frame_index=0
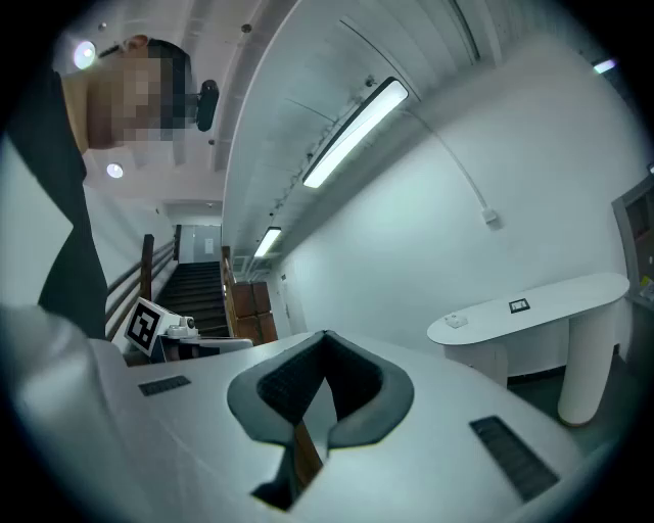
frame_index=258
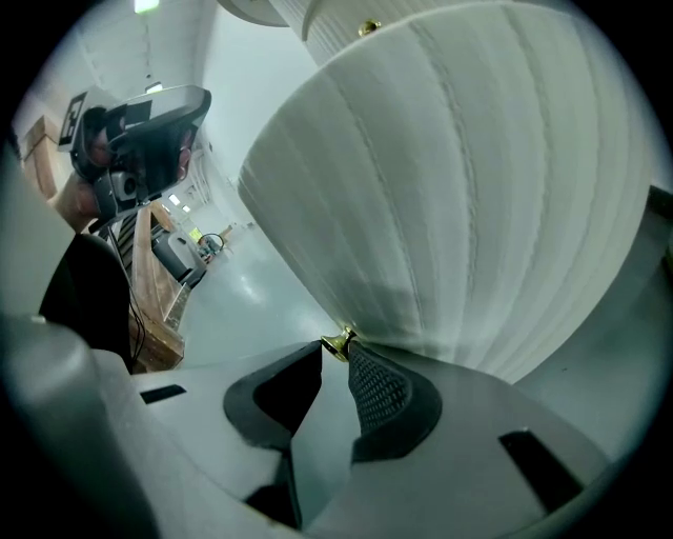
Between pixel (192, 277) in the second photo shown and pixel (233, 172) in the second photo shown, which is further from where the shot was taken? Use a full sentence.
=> Of pixel (233, 172) in the second photo shown and pixel (192, 277) in the second photo shown, the one with the larger depth is pixel (233, 172) in the second photo shown.
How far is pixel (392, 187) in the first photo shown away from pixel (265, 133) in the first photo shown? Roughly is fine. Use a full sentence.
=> The real-world distance between pixel (392, 187) in the first photo shown and pixel (265, 133) in the first photo shown is approximately 1.2 m.
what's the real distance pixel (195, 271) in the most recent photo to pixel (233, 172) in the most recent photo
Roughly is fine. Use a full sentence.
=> The 3D distance between pixel (195, 271) in the most recent photo and pixel (233, 172) in the most recent photo comes to 1.6 m.
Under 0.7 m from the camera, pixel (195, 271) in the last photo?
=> Nope
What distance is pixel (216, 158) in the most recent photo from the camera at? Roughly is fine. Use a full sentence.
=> The distance from the camera to pixel (216, 158) in the most recent photo is 2.1 m.
